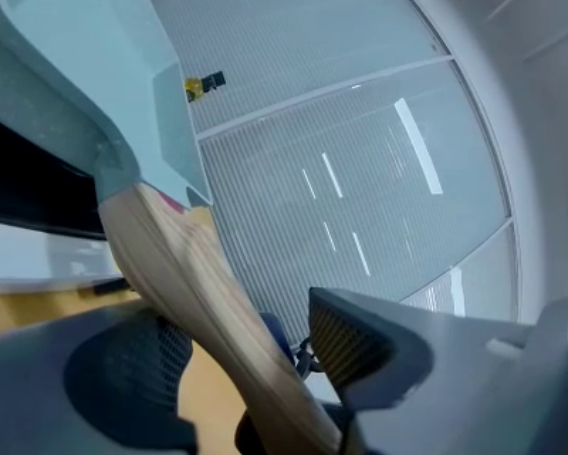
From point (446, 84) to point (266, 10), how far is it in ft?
3.67

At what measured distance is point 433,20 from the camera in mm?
865

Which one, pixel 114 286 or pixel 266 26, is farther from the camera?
pixel 266 26

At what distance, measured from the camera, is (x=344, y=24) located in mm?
839

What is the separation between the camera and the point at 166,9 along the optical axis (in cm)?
72.2

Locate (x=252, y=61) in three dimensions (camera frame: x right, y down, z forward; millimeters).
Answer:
(-139, -778, 819)

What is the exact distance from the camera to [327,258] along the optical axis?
3.109ft

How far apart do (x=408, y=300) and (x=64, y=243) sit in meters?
1.24

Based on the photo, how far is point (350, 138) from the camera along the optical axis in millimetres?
908

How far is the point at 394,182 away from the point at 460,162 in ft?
1.57

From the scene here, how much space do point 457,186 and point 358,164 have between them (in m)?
0.61

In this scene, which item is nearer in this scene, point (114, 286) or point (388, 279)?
point (114, 286)

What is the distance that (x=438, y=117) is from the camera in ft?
3.10

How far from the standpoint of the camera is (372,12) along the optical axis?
844 mm

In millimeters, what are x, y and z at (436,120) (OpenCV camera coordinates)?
(838, -539, 945)

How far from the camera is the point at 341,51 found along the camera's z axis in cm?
85.5
